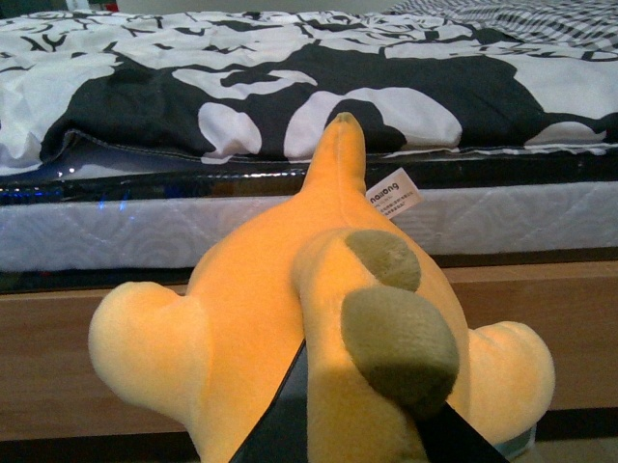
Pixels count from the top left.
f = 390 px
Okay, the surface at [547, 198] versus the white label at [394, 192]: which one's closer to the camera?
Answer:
The white label at [394, 192]
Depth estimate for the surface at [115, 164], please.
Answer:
0.253 m
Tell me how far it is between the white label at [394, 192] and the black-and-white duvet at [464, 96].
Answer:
0.102 m
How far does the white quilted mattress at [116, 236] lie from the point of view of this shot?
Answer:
0.260 m
